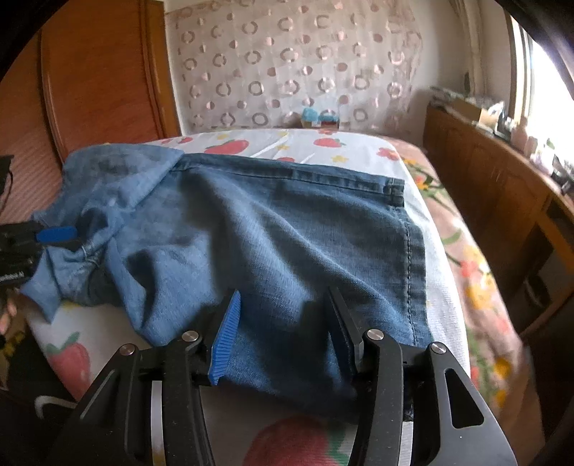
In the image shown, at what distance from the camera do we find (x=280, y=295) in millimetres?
113

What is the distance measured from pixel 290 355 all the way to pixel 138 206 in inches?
8.74

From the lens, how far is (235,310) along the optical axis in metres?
0.104

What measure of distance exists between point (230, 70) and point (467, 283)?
87.86 inches

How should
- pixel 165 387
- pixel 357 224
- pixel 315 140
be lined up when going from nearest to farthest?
pixel 165 387
pixel 357 224
pixel 315 140

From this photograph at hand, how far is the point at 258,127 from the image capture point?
6.407 ft

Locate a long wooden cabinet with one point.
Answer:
(495, 179)

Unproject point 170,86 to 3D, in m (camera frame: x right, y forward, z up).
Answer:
(-1.125, 1.658, 1.539)

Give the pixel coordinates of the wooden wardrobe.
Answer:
(97, 79)

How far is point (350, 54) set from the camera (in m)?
1.314

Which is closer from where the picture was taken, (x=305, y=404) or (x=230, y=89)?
(x=305, y=404)

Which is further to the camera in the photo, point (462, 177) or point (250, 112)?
point (250, 112)

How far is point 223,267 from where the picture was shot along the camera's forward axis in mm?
134

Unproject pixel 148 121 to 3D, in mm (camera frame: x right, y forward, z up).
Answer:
(-789, 1013, 695)

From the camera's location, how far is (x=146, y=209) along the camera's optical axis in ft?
0.679

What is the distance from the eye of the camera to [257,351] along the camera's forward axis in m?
0.100

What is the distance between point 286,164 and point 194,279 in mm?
159

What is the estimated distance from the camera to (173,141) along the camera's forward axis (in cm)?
42.5

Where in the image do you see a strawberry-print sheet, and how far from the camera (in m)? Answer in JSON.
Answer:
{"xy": [298, 143], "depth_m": 0.330}

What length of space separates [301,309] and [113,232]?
0.186 m
